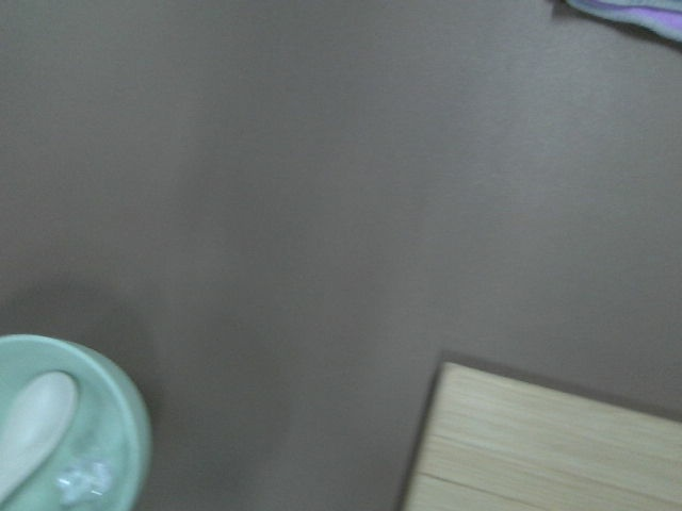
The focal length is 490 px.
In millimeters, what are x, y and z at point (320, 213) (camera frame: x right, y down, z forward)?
(-14, -26, 314)

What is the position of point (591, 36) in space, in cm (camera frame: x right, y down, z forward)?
(15.7, -13.7, 31.0)

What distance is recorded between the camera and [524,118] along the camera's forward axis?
0.309m

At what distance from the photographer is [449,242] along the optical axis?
308 mm

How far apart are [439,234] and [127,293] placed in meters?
0.204

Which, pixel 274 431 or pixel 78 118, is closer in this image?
pixel 274 431

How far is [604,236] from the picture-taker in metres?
0.302

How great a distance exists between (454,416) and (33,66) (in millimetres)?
361

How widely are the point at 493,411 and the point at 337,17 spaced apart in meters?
0.268

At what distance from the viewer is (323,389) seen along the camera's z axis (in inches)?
12.06

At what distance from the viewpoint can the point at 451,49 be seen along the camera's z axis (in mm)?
315

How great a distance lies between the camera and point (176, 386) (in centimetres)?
31.3

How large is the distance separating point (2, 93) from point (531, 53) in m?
0.354

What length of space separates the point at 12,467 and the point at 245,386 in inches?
5.96

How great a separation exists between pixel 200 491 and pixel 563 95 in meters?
0.336

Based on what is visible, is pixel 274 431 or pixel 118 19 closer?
pixel 274 431

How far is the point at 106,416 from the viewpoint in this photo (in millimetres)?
309

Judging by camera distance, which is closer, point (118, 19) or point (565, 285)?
point (565, 285)

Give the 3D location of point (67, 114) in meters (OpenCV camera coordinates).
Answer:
(-0.185, -0.094, 0.331)

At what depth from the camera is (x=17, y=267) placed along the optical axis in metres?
0.325

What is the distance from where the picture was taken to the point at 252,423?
1.010 feet
